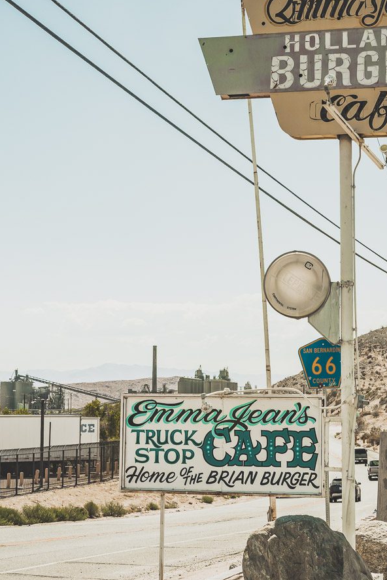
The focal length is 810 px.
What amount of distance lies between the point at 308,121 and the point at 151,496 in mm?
35272

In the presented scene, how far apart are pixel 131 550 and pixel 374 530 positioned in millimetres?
10838

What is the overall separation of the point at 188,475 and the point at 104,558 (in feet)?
32.9

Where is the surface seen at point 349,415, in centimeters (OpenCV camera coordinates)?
(156, 126, 815)

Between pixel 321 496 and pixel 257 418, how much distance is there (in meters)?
0.99

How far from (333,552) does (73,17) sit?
6292mm

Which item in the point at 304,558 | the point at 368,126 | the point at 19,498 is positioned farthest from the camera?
the point at 19,498

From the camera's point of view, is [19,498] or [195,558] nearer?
[195,558]

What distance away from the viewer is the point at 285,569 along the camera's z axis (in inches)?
283

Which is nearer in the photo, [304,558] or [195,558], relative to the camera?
[304,558]

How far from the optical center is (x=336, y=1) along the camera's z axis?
910 cm

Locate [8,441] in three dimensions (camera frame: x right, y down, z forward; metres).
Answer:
(-13.01, 10.68, 58.02)

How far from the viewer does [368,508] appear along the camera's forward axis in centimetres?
3390

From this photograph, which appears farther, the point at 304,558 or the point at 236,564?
the point at 236,564

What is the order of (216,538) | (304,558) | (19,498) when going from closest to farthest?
(304,558), (216,538), (19,498)

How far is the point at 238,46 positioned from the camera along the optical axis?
9.15m

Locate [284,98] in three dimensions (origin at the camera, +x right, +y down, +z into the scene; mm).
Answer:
(1035, -2169, 9167)

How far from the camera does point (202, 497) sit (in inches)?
1760

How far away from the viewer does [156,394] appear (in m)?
8.70

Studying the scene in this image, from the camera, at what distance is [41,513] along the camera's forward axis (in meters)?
29.9

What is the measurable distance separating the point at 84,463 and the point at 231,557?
35.7 m

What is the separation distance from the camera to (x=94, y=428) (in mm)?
70280

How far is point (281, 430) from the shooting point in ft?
27.0
